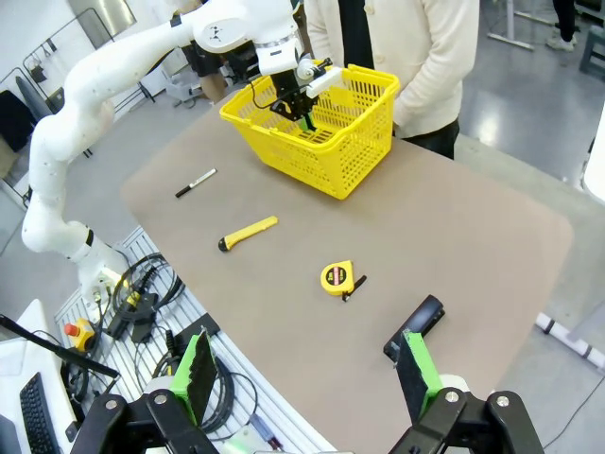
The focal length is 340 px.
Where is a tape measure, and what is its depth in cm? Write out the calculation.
Pixel: (337, 276)
Opposite edges: (327, 293), (353, 263)
Size in the image = √((353 - 327)² + (293 - 263)²) = 40 px
Real size ≈ 7.0 cm
Depth = focal length × real size / size in the image = 340 × 7.0 / 40 = 59.5 cm
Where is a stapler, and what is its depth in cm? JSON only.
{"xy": [423, 315], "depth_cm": 49.1}
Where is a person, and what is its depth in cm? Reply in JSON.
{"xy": [416, 48], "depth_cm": 68.6}
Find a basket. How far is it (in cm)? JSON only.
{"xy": [331, 156], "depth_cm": 59.5}
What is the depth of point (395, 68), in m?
0.749
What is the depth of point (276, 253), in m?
0.707
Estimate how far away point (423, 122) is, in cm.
84.2
